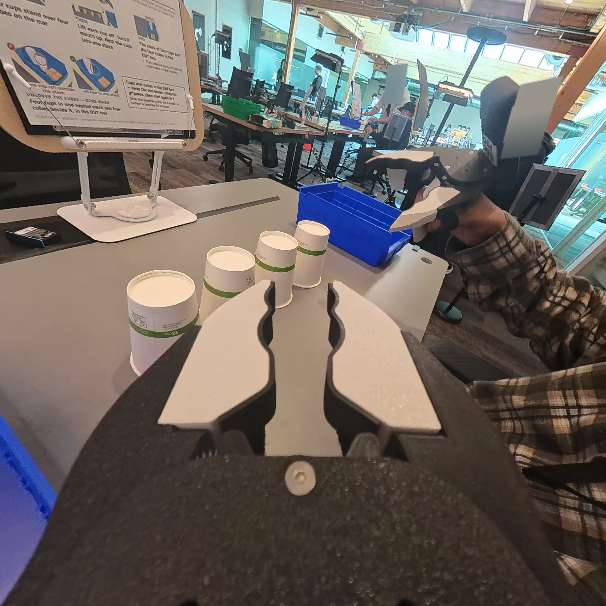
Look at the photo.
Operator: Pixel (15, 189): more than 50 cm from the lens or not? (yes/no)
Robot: Yes
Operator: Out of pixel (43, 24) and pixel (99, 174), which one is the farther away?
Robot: Pixel (99, 174) is further away.
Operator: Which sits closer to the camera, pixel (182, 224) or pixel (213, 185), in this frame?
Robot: Pixel (182, 224) is closer to the camera.
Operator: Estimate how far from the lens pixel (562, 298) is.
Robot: It's 38.7 cm away.
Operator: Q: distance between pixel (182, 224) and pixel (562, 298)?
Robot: Looks like 72.2 cm.
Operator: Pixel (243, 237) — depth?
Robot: The depth is 61.3 cm.
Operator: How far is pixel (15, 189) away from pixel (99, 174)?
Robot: ~27.5 cm
